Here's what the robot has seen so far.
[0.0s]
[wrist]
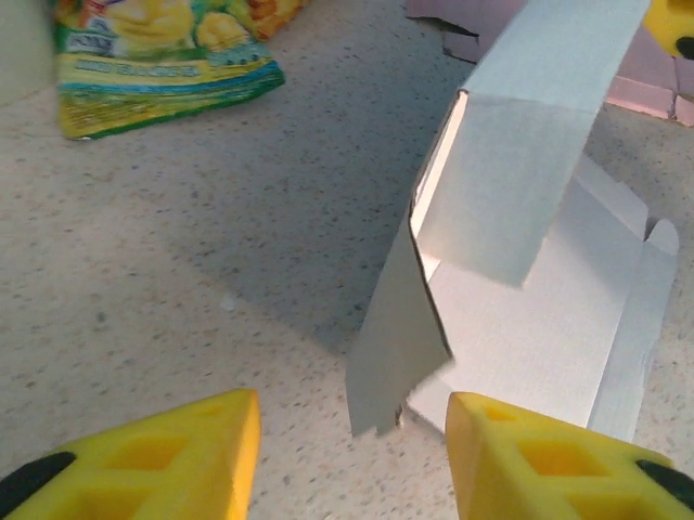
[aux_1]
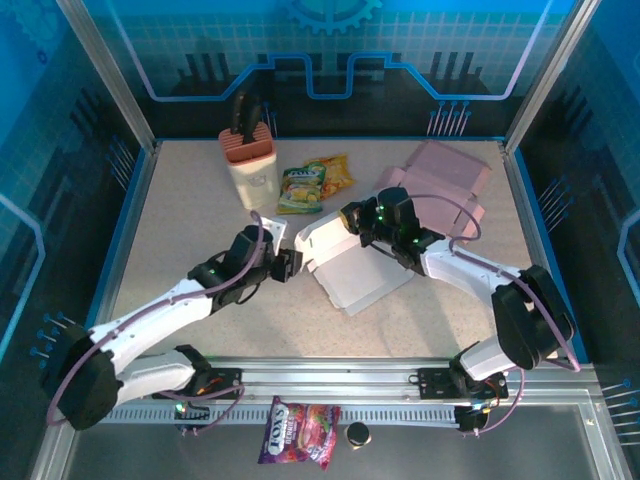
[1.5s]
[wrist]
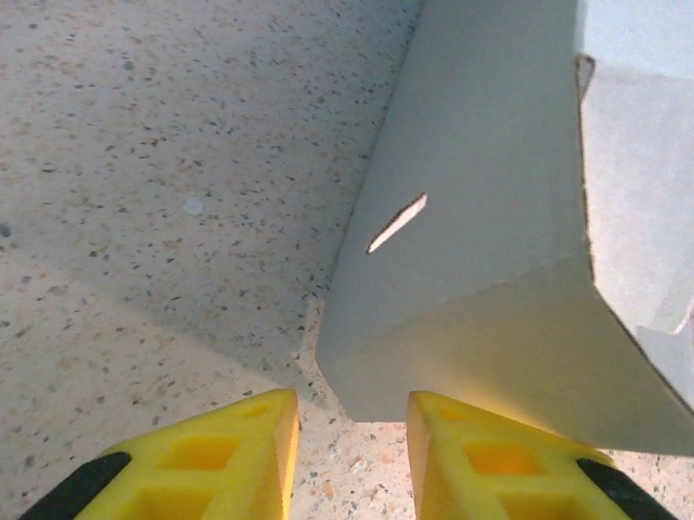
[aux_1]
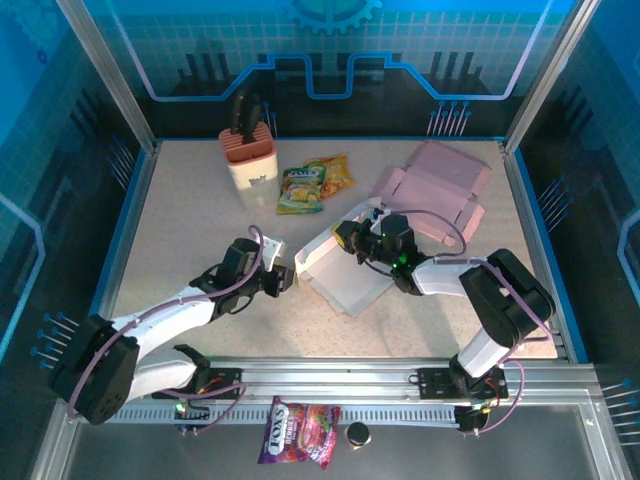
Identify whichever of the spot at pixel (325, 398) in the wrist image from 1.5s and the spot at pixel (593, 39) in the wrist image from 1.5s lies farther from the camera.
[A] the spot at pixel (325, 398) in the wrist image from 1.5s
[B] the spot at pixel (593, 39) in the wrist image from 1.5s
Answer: A
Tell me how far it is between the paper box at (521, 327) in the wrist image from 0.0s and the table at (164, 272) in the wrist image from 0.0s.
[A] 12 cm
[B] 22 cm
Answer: B
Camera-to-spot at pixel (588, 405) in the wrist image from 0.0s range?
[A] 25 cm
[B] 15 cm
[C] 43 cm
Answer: A
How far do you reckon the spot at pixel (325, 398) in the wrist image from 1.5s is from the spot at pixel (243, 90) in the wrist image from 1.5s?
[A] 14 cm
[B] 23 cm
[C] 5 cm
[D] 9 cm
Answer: A
